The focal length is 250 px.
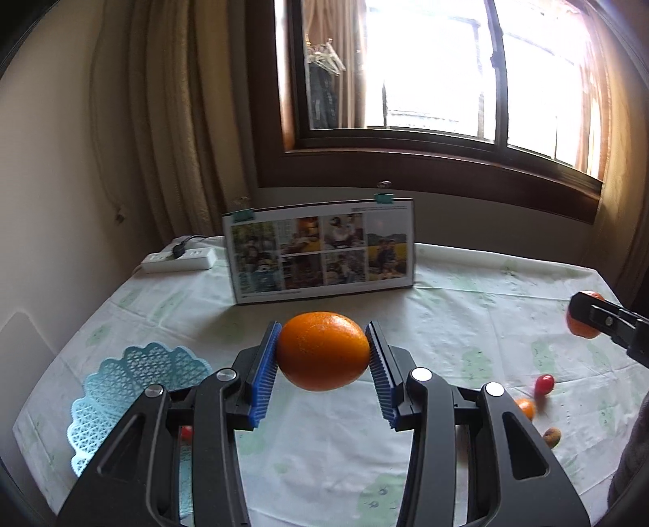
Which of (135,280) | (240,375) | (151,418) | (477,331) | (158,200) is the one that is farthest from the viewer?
(158,200)

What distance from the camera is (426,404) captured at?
0.206 feet

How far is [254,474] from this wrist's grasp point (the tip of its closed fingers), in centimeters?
17.8

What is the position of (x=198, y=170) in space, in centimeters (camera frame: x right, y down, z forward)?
(-37.6, -28.8, 65.4)

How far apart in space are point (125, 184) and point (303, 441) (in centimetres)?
89.8

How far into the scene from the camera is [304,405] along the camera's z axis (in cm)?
23.7

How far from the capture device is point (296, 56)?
0.635 metres

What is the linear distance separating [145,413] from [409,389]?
0.285 ft

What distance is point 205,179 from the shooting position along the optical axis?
693 mm

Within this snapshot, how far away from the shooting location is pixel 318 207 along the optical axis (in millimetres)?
356

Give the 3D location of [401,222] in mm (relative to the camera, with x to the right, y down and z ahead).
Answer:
(124, -67, 371)

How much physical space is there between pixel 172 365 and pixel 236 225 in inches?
8.54

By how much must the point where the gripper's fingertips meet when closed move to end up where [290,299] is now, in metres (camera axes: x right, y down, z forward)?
(-0.050, 0.019, 0.259)

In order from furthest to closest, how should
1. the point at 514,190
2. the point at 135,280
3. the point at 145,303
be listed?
the point at 514,190, the point at 135,280, the point at 145,303

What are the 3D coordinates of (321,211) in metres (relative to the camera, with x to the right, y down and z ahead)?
(-0.001, -0.079, 0.358)

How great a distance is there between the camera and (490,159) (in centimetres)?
63.8

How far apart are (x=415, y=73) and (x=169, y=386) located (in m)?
1.062

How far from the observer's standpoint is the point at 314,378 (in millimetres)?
95

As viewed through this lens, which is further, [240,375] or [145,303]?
[145,303]

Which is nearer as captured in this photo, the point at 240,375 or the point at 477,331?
the point at 240,375

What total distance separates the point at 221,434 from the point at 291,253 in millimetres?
326

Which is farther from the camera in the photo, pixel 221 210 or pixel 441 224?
pixel 221 210

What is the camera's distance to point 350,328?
103mm

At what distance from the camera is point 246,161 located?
763 mm

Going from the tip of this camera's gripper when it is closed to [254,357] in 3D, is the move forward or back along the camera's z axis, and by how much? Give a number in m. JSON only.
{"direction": "back", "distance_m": 0.038}

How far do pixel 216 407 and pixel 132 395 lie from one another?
0.280 metres

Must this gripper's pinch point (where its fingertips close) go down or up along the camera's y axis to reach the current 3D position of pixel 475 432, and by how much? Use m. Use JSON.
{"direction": "down", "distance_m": 0.021}
